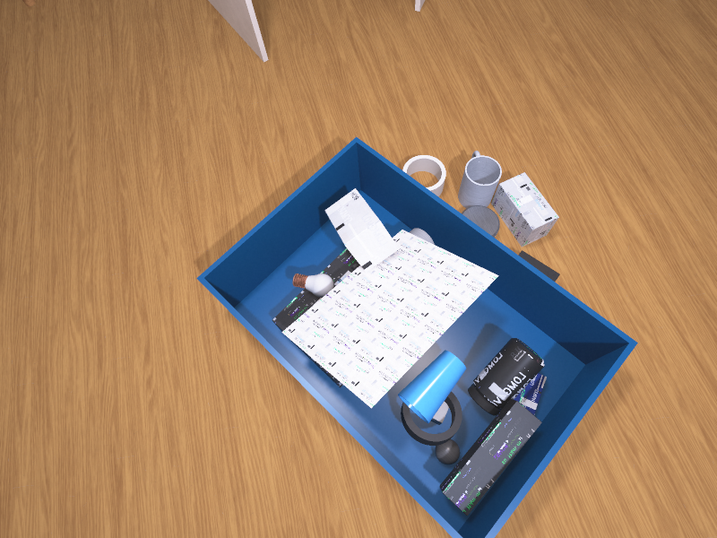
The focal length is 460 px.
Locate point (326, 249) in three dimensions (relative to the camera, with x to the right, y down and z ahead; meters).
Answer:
(-0.068, -0.041, 0.978)

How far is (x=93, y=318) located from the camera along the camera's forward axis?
0.948 m

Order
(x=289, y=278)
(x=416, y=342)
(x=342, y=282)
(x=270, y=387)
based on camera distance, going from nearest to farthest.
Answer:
(x=416, y=342), (x=342, y=282), (x=270, y=387), (x=289, y=278)

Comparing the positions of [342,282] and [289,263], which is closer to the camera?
[342,282]

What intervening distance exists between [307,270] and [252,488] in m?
0.423

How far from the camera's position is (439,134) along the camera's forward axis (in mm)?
1086

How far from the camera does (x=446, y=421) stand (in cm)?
82.9

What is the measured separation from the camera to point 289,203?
0.840 m

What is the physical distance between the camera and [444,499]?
78.0cm

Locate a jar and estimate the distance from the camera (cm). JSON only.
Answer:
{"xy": [505, 376], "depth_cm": 74.5}

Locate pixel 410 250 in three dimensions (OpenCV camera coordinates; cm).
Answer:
(9.4, -3.3, 81.6)

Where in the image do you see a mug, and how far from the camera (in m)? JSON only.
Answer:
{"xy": [482, 175], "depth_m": 0.991}

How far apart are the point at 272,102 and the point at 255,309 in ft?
1.803

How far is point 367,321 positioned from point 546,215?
1.439 feet

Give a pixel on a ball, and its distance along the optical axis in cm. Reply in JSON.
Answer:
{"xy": [447, 452], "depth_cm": 76.9}

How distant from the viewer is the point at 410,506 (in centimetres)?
78.1

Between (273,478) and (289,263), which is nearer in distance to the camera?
(273,478)

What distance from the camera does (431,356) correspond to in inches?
34.52

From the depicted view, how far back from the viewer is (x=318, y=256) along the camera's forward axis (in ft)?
3.191

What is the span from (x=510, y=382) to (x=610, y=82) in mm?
834
